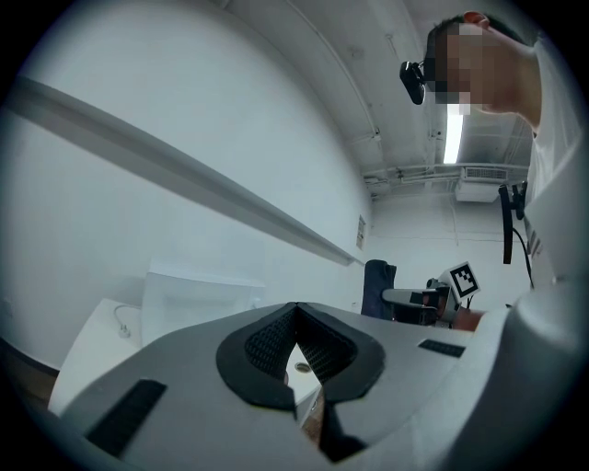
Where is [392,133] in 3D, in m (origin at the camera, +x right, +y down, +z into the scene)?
(1.495, -1.572, 1.597)

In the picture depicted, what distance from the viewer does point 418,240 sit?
218.5 centimetres

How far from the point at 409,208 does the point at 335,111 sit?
238.7cm

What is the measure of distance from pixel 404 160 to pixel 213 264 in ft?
10.343

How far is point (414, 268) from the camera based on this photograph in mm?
2098

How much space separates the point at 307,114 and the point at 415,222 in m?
2.753

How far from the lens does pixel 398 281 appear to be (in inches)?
87.68

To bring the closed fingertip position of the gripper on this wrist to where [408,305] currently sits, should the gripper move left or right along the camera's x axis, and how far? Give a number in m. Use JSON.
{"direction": "right", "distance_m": 0.191}

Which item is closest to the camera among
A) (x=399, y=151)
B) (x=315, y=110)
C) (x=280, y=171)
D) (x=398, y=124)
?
(x=280, y=171)

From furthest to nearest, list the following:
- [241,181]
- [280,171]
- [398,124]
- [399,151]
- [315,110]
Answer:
[399,151] > [398,124] > [315,110] > [280,171] > [241,181]

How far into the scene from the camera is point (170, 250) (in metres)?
0.584

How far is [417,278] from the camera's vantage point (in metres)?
2.010

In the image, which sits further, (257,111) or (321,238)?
(321,238)

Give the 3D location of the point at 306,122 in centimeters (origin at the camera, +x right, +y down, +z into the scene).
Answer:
(11.3, -111.6, 115.0)

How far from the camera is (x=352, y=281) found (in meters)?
2.439

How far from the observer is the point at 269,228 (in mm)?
1084

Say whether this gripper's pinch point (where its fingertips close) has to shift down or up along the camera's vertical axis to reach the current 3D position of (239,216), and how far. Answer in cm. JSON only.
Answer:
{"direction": "up", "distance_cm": 18.1}

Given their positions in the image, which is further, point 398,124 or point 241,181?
point 398,124

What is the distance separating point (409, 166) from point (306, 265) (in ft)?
7.506

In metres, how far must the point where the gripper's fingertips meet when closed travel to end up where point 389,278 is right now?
0.232

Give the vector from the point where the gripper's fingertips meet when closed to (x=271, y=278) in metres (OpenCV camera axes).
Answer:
(-0.207, 0.296, 0.985)

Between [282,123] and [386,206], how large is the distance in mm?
2872

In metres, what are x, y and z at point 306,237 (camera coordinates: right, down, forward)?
(0.109, 0.024, 1.421)

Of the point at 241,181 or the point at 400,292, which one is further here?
the point at 241,181

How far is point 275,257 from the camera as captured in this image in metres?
1.134

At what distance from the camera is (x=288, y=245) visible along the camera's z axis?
1244mm

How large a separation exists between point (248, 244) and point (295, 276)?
59.9 cm
